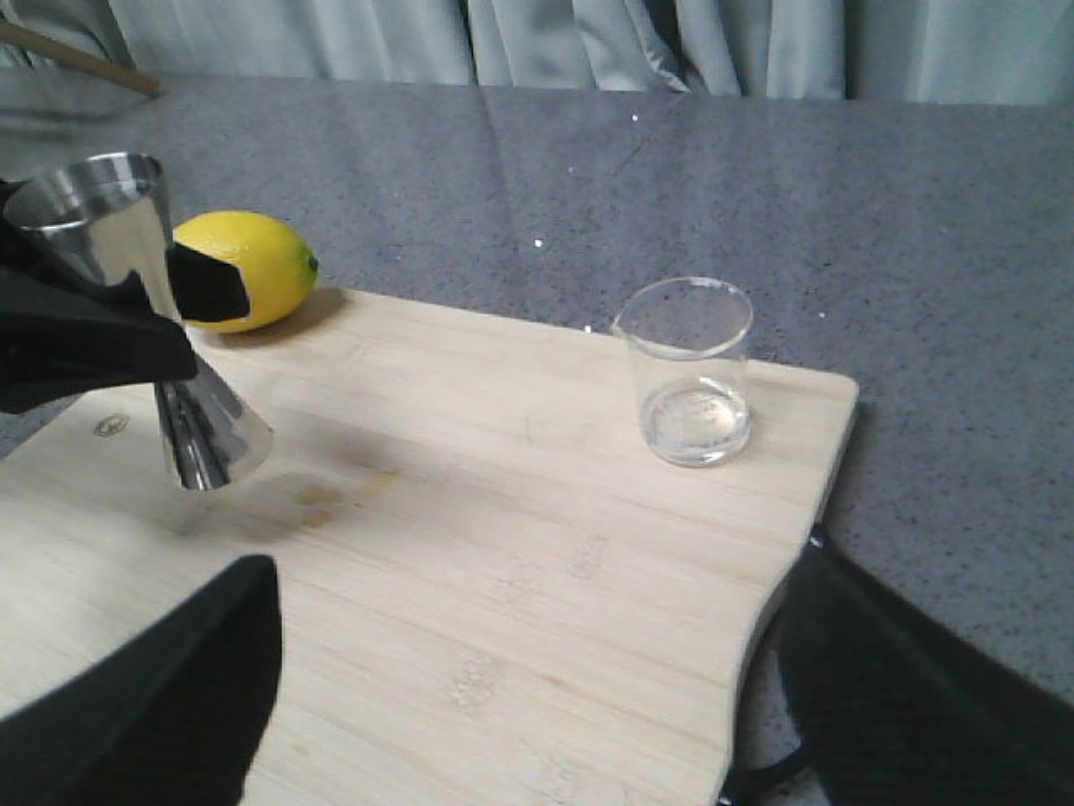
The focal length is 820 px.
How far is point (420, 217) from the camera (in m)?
0.577
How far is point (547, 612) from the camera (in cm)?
29.1
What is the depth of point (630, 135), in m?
0.621
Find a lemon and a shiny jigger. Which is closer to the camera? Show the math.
Lemon: at (271, 252), depth: about 42.5 cm
Shiny jigger: at (113, 235), depth: about 24.1 cm
Compare the depths: 24.1 < 42.5
Closer: shiny jigger
